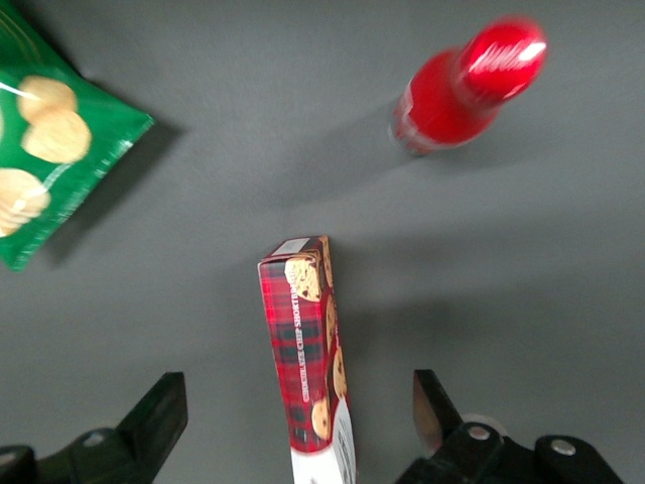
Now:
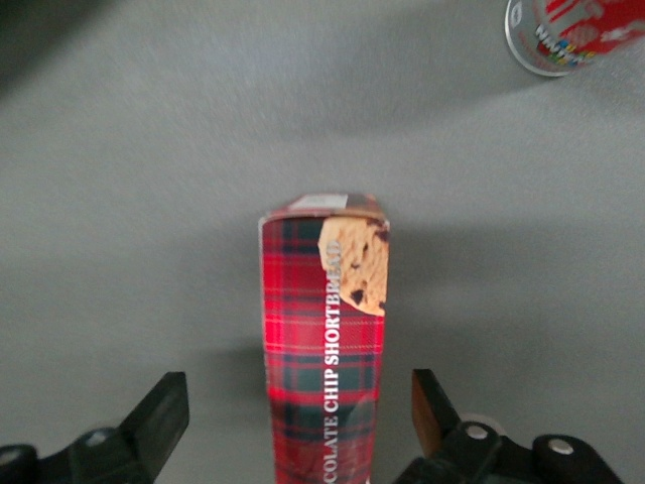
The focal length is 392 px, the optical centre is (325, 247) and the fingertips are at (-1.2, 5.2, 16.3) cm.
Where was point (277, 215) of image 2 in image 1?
[266, 259]
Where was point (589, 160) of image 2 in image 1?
[454, 199]
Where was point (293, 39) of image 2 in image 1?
[270, 153]
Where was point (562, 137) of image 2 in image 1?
[436, 188]
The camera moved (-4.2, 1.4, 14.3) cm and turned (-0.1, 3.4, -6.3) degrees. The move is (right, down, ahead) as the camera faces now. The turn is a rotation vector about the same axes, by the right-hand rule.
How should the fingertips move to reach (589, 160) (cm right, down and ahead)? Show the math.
In image 1: (454, 199)
Lens distortion: small
Without the rotation = (454, 199) rotated by (0.1, -3.4, 6.3) degrees = (433, 212)
Shift in x = 433 - 589 = -156 px
Pixels from centre = 433 - 325 = 108 px
Depth = (focal length * move right - pixels from centre * move ahead) / shift = (392 * (-4.2) - 108 * 14.3) / (-156) = (-1646.4 - 1544.4) / (-156) = -3190.8 / (-156) = 20.5 cm
Right of the camera: about 14.0 cm
Down from the camera: about -4.5 cm
Offset = (right, down, depth) - fingertips = (14.0, -4.5, 20.5) - (-1.2, 5.2, 16.3) = (15.2, -9.7, 4.2) cm
Would closing now pinch that exact spot? no
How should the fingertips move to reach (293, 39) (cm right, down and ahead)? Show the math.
In image 1: (270, 153)
Lens distortion: small
Without the rotation = (270, 153) rotated by (0.1, -3.4, 6.3) degrees = (257, 145)
Shift in y = 145 - 39 = 106 px
Pixels from centre = 145 - 247 = -102 px
Depth = (focal length * move down - pixels from centre * move ahead) / shift = (392 * 1.4 - (-102) * 14.3) / 106 = (548.8 - (-1458.6)) / 106 = 2007.4 / 106 = 18.9 cm
Right of the camera = (x - centre x) * depth / focal length = (293 - 325) * 18.9 / 392 = -1.5 cm
Down from the camera = (y - centre y) * depth / focal length = (39 - 247) * 18.9 / 392 = -10.0 cm
Offset = (right, down, depth) - fingertips = (-1.5, -10.0, 18.9) - (-1.2, 5.2, 16.3) = (-0.3, -15.2, 2.6) cm
Would closing now pinch that exact spot? no
